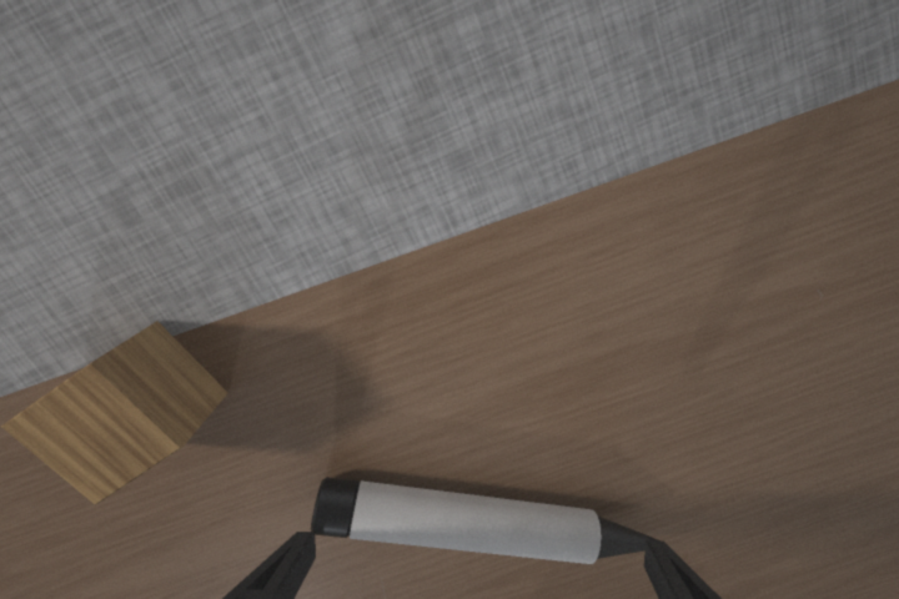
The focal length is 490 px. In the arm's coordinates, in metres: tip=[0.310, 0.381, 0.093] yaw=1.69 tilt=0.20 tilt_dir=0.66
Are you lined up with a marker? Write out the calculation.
Marker: pixel (467, 523)
Where the gripper would land: (478, 532)
Gap right in the image: about -0.003 m
Gap up in the image: about 0.002 m
Image right, in the arm's axes = (cos(yaw), sin(yaw)) = (cos(1.69), sin(1.69)) = (-0.119, 0.993)
Image up, in the arm's axes = (-sin(yaw), cos(yaw)) = (-0.993, -0.119)
Move = gap right * image right + gap up * image up = -0.003 * (-0.119, 0.993) + 0.002 * (-0.993, -0.119) = (-0.002, -0.003) m
New position = tip + move = (0.310, 0.381) + (-0.002, -0.003) = (0.308, 0.378) m
Length of the move = sqrt((-0.002)^2 + (-0.003)^2) = 0.004 m
Lined up (within 0.02 m)? 0.004 < 0.02, so yes
